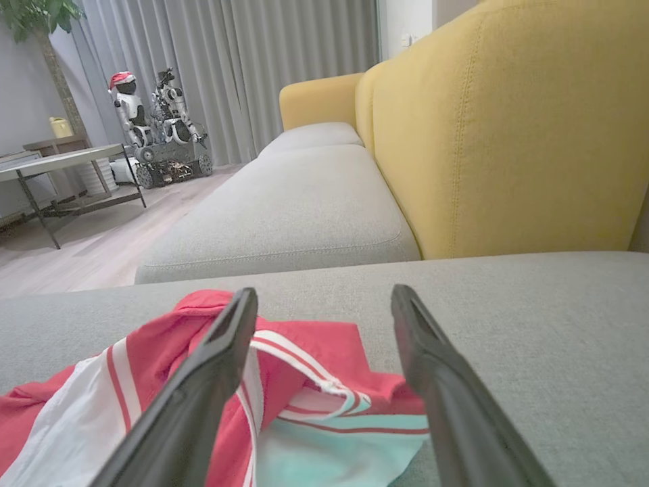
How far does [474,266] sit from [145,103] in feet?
13.237

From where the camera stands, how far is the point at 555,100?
17.06 inches

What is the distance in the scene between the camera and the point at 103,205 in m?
2.282

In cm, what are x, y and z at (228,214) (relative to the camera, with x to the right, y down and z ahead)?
(-21.2, -6.4, 73.7)

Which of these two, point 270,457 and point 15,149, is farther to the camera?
point 15,149

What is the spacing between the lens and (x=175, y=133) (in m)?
3.254

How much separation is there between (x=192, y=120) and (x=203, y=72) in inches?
18.89

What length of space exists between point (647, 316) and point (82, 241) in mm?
2364

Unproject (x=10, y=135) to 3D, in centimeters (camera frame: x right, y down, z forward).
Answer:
(-247.0, -85.4, 255.8)

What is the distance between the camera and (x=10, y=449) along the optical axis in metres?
0.213

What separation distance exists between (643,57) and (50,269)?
2125 millimetres

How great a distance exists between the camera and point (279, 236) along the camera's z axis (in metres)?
0.632

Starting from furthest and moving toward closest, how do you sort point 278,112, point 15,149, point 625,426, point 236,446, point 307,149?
point 278,112 → point 15,149 → point 307,149 → point 625,426 → point 236,446

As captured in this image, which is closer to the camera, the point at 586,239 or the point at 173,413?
the point at 173,413

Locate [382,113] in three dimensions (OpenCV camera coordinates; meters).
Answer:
(0.192, -0.424, 1.134)

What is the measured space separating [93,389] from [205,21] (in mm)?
3959

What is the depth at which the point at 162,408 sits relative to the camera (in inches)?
2.51

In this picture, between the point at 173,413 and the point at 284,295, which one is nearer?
the point at 173,413

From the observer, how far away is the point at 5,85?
2551 mm

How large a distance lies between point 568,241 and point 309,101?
8.420 feet

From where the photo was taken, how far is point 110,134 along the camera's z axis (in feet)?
12.064

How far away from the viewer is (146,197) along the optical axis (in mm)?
2832

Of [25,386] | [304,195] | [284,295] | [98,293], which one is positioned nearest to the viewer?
[25,386]
